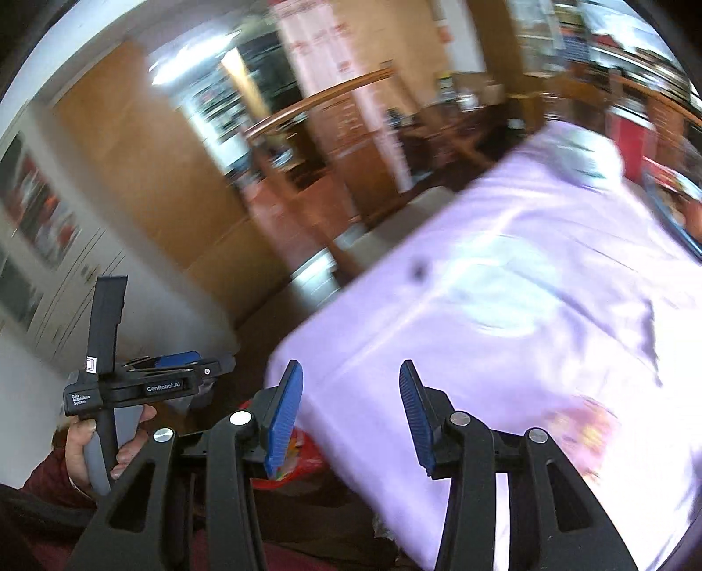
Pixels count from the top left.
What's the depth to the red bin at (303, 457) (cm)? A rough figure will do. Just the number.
43
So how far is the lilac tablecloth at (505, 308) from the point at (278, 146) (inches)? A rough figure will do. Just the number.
145
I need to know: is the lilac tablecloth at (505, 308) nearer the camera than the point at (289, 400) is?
No
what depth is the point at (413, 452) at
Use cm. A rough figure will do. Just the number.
22
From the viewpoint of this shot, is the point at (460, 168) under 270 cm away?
Yes
